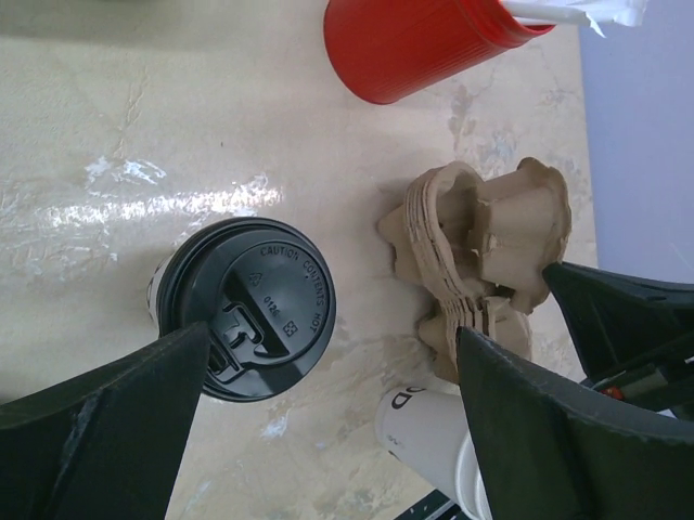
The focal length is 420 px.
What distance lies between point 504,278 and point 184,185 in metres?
0.24

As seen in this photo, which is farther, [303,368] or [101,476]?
[303,368]

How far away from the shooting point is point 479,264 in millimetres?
325

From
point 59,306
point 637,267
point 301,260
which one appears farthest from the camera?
point 637,267

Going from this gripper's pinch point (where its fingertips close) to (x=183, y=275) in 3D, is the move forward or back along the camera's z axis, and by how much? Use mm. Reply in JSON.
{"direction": "forward", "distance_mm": 33}

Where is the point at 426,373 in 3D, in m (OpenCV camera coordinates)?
(0.074, 0.112, 0.430)

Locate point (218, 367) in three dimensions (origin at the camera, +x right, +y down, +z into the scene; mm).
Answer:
(-59, 45, 182)

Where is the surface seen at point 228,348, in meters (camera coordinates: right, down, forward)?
(-0.056, 0.037, 0.187)

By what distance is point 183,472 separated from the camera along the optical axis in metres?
0.29

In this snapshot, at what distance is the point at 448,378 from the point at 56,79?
379 mm

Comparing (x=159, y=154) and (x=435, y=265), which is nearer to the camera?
(x=159, y=154)

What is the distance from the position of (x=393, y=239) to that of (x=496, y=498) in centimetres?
28.6

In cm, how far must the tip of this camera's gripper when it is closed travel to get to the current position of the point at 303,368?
7.0

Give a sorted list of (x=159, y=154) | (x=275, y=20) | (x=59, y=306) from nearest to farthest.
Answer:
(x=59, y=306) < (x=159, y=154) < (x=275, y=20)

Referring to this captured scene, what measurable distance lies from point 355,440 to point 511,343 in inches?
6.35

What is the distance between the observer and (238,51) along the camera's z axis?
1.019ft

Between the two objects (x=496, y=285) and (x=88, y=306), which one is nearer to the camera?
(x=88, y=306)

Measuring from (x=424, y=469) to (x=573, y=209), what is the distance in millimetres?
449

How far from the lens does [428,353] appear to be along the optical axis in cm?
43.2

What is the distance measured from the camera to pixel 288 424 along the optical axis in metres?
0.34

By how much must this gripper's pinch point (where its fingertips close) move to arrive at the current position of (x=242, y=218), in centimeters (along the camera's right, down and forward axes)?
(-4.5, -4.6, 5.4)

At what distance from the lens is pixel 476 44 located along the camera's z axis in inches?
10.98

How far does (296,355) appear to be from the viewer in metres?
0.21

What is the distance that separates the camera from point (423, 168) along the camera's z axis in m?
0.42

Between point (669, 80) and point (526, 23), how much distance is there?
46.6cm

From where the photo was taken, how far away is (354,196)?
1.229 ft

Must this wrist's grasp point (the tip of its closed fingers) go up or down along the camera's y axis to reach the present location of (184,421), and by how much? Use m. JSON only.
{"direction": "down", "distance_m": 0.023}
